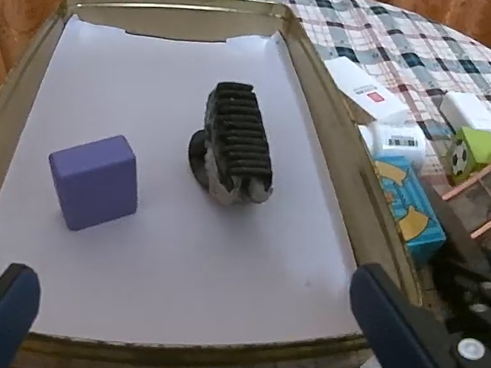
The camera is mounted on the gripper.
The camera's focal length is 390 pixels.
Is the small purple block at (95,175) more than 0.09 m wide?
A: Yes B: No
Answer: B: No
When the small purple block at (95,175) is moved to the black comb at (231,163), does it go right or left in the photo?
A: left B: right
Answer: B: right
